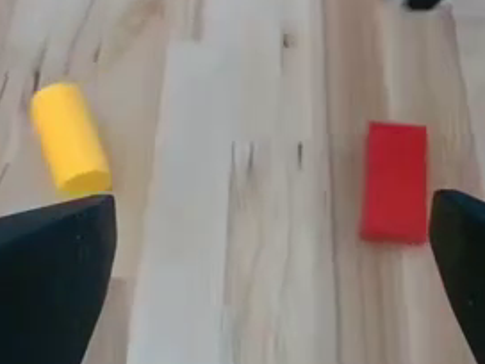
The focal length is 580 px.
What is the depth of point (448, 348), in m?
0.259
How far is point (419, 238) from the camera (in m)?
0.275
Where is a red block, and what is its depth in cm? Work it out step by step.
Position in the image: (395, 180)
Endpoints: (393, 243), (400, 124)
Span in pixels = √((400 - 393)² + (243 - 124)²) = 119 px
Physical span ≈ 6.3 cm
Depth = focal length · physical span / span in pixels = 580 · 6.3 / 119 = 30.7 cm
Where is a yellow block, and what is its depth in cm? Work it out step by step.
Position in the image: (70, 136)
Endpoints: (41, 152), (96, 132)
Span in pixels = √((96 - 41)² + (152 - 132)²) = 59 px
Physical span ≈ 3.2 cm
Depth = focal length · physical span / span in pixels = 580 · 3.2 / 59 = 31.5 cm
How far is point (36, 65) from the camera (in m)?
0.363
